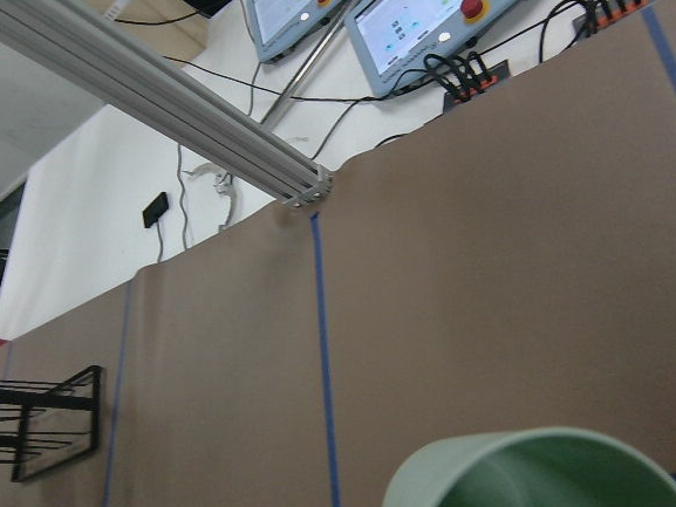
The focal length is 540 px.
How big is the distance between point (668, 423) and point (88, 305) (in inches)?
35.33

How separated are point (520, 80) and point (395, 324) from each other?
0.28 meters

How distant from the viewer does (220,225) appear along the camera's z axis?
0.98 m

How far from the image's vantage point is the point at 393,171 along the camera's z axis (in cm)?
62.7

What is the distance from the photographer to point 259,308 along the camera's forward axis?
0.69 m

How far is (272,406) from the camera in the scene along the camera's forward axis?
626mm

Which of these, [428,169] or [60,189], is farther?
[60,189]

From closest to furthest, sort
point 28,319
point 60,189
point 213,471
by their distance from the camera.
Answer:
point 213,471, point 28,319, point 60,189

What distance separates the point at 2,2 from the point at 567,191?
0.49m

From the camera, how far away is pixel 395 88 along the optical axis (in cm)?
78.3

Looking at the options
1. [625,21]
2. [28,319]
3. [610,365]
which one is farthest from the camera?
[28,319]

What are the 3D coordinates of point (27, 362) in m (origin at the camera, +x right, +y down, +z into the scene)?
(-0.595, 0.209, 1.041)

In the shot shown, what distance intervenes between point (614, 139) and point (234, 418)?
0.51 meters

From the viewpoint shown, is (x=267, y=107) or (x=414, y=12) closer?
(x=414, y=12)

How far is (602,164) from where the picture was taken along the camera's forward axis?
0.48 m

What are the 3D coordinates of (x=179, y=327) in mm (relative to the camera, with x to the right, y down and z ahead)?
(-228, 106, 782)

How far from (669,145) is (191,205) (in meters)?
0.84

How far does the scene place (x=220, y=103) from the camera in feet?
1.80

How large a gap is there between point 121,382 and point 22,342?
39.5cm

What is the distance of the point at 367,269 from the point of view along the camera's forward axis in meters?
0.60

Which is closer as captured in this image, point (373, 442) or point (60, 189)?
point (373, 442)

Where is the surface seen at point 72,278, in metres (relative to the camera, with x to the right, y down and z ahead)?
(-0.625, 0.058, 1.278)

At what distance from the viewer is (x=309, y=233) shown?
678 mm
